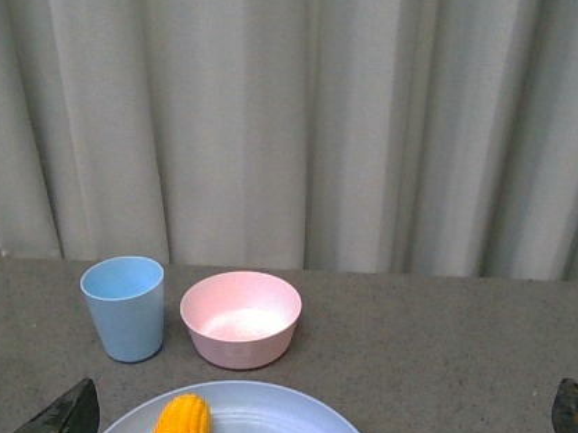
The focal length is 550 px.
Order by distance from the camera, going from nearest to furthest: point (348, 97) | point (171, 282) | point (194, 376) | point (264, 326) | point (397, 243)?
1. point (194, 376)
2. point (264, 326)
3. point (348, 97)
4. point (171, 282)
5. point (397, 243)

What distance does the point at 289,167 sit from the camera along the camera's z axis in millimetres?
651

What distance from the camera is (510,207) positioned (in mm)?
693

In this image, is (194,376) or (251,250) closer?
(194,376)

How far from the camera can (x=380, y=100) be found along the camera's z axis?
2.001ft

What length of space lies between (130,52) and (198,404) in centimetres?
37.6

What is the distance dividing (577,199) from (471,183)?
0.408ft

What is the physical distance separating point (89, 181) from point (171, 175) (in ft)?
0.314

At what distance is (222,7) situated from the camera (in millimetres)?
563

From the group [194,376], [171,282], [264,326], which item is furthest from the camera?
[171,282]

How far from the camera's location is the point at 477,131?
627mm

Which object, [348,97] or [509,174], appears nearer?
[348,97]

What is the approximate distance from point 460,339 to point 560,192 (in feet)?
0.721

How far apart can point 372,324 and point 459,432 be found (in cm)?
16.5

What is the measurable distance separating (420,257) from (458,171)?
0.130 m

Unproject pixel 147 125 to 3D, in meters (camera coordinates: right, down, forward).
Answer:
(-0.161, -0.102, 0.633)

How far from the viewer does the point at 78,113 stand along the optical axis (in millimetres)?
609

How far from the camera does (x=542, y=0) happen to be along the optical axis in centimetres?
59.3

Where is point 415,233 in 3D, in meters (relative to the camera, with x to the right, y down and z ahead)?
(0.163, 0.024, 0.720)

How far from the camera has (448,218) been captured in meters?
0.681

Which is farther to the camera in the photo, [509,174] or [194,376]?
[509,174]

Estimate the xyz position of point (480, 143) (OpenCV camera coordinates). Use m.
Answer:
(0.213, -0.080, 0.631)

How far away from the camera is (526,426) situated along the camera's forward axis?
0.459 meters
